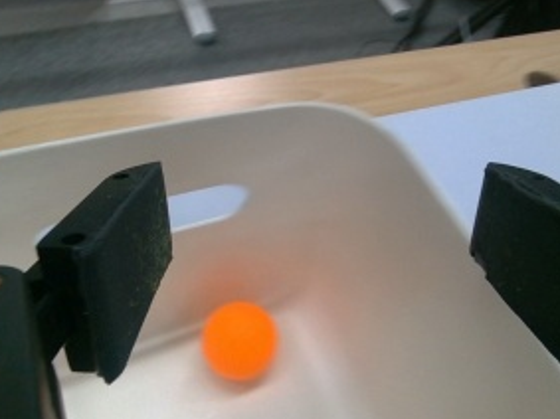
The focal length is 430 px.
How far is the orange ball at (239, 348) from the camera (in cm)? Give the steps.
Physical size: about 4.1 cm
Endpoints: (239, 303), (239, 380)
Apparent size = 380 - 303 = 77 px
Depth = focal length * physical size / apparent size = 430 * 4.1 / 77 = 22.9 cm
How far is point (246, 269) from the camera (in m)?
0.232
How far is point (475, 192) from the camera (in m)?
0.343
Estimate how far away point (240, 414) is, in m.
0.233
